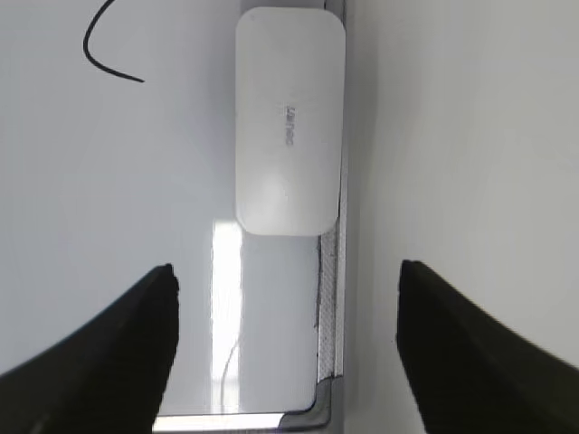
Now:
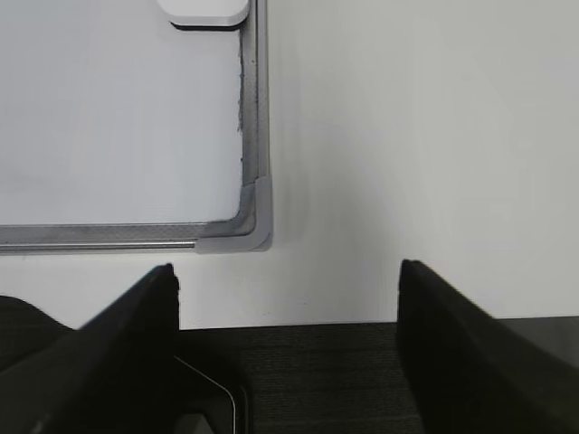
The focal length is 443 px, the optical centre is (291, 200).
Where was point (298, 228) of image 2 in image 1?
[364, 410]
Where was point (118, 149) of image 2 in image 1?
[202, 345]
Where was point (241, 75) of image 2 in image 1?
[318, 270]
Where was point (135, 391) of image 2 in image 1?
on the gripper
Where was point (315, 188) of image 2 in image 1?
[382, 375]
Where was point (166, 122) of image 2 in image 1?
[246, 318]
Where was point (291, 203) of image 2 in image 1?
[359, 389]
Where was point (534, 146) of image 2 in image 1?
out of view
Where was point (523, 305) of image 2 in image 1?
out of view
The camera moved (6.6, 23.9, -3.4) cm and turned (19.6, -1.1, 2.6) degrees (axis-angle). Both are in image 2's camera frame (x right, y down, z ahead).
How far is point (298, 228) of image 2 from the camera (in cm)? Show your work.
Same point in image 1: (364, 410)
Lens distortion: small
Corrected for the turn = (364, 410) rotated by (-19.6, 1.1, -2.6) degrees = (410, 639)
Disparity in y = 639 − 228 = 411 px
Pixels from centre = 639 − 200 = 439 px
Depth = (focal length × move down − pixels from centre × move ahead) / disparity = (443 × 23.9 − 439 × (-3.4)) / 411 = (10587.7 − (-1492.6)) / 411 = 12080.3 / 411 = 29.4 cm
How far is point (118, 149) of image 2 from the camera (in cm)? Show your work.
Same point in image 1: (202, 345)
Lens distortion: small
Corrected for the turn = (202, 345) rotated by (-19.6, 1.1, -2.6) degrees = (206, 546)
Disparity in y = 546 − 149 = 397 px
Pixels from centre = 546 − 200 = 346 px
Depth = (focal length × move down − pixels from centre × move ahead) / disparity = (443 × 23.9 − 346 × (-3.4)) / 397 = (10587.7 − (-1176.4)) / 397 = 11764.1 / 397 = 29.6 cm
